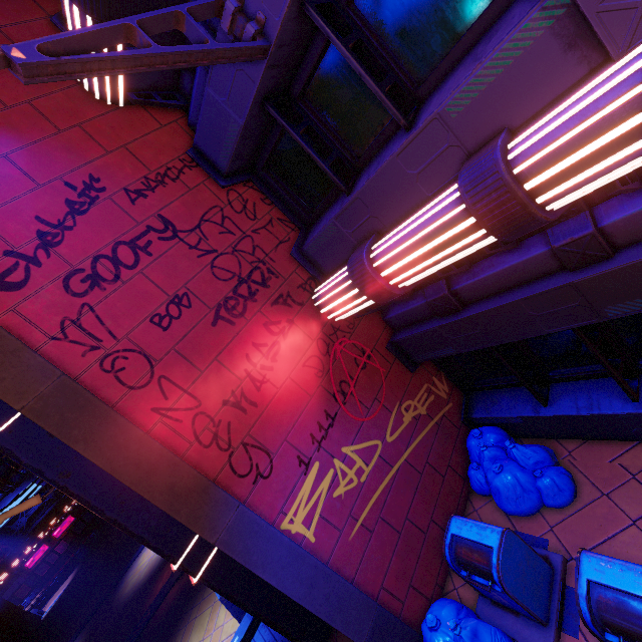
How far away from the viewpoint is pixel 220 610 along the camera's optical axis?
9.29m

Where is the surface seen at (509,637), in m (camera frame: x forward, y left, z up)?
(4.05, -2.37, -3.99)

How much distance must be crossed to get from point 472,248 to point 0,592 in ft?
198

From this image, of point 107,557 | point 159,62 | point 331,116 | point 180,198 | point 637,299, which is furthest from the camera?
point 107,557

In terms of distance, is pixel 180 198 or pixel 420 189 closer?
pixel 420 189

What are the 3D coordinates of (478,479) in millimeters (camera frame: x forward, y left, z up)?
(5664, -2788, -2805)

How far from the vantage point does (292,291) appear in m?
5.36

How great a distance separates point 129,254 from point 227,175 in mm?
2026

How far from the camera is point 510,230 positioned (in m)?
2.92

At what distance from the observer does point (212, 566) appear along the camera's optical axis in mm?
5535

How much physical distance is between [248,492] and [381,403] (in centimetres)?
259

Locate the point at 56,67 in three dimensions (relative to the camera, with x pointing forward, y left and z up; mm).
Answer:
(2328, 1917, 1837)

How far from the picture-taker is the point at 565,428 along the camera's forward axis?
527cm

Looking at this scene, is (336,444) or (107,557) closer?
(336,444)

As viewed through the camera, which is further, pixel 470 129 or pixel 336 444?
pixel 336 444

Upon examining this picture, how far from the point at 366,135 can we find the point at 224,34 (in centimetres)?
198

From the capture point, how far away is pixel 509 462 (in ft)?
17.3

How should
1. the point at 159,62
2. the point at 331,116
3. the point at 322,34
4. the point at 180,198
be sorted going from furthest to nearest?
the point at 180,198, the point at 331,116, the point at 322,34, the point at 159,62

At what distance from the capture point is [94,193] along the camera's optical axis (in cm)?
427

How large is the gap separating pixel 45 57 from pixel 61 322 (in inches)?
102

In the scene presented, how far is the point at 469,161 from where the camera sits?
3.03 m

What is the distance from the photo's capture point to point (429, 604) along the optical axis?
16.5 ft

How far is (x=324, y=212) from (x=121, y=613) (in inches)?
788
